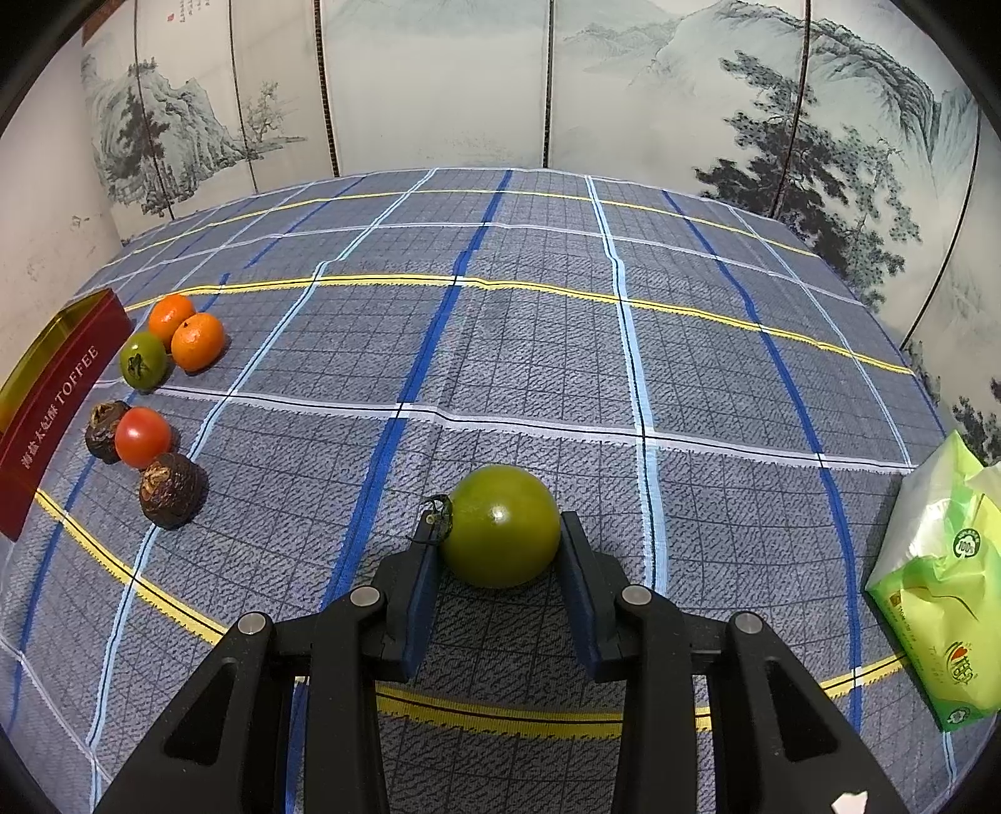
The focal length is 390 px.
Q: Which is farther from the spot the photo was taken from, the tabletop at 532,351 or the green tomato at 504,526?
A: the tabletop
Q: narrower than 0.6 inches, the green tomato at 504,526? Answer yes or no.
A: no
